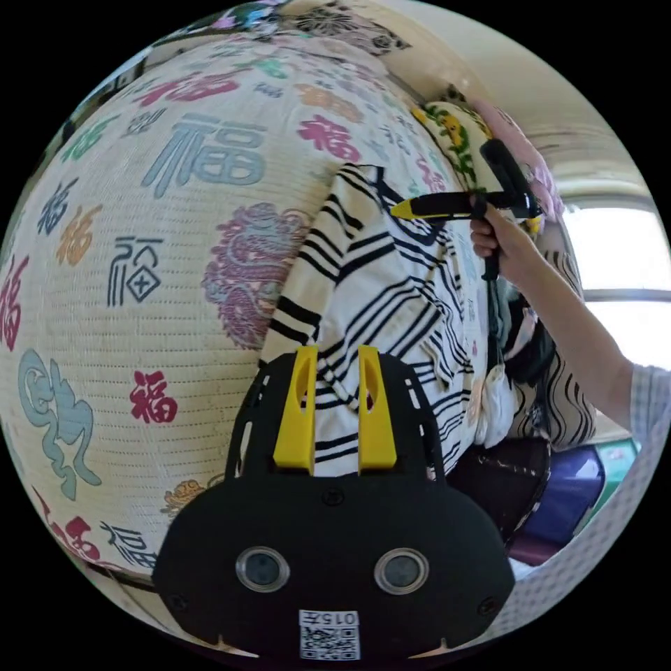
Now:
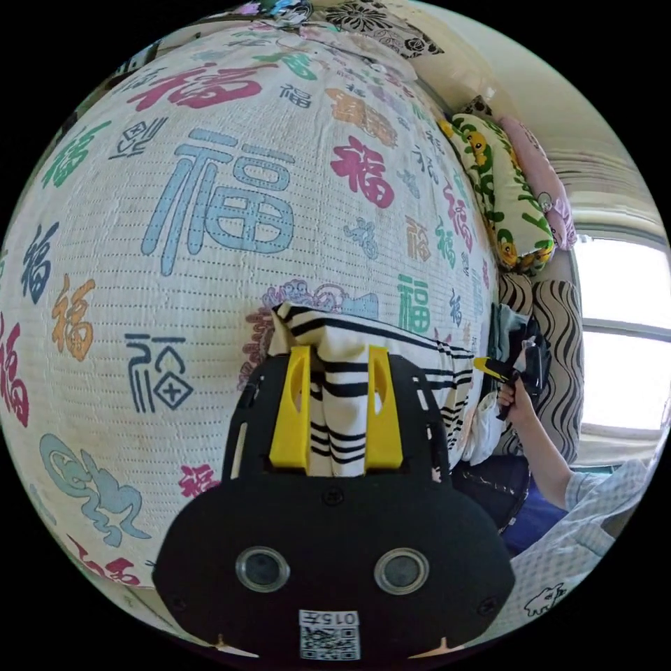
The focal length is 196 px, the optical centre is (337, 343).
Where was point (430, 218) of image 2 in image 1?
[401, 177]
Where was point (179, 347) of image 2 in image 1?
[157, 246]
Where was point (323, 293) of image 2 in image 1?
[290, 215]
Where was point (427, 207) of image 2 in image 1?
[397, 169]
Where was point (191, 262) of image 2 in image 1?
[178, 189]
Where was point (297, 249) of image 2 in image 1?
[266, 183]
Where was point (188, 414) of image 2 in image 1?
[151, 307]
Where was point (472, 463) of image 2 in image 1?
[486, 445]
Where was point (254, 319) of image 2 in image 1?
[223, 227]
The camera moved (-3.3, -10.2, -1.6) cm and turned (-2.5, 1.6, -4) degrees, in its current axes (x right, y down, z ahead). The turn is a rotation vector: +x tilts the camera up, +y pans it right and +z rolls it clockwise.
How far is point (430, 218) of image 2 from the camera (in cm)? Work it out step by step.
In image 1: (401, 177)
Lens distortion: too large to triangulate
Estimated depth ~ 31.2 cm
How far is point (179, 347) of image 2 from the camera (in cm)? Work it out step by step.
In image 1: (157, 246)
Lens distortion: too large to triangulate
Estimated depth ~ 12.0 cm
